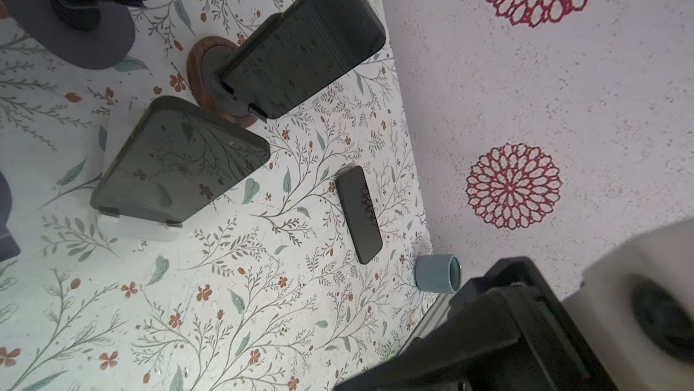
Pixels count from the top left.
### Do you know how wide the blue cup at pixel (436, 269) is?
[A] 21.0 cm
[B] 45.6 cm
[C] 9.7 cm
C

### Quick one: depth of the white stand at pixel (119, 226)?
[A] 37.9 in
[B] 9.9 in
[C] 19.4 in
B

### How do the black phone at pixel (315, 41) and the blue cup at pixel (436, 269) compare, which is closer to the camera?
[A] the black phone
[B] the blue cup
A

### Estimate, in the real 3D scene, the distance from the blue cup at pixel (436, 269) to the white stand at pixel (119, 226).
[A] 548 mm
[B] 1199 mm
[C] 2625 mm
A

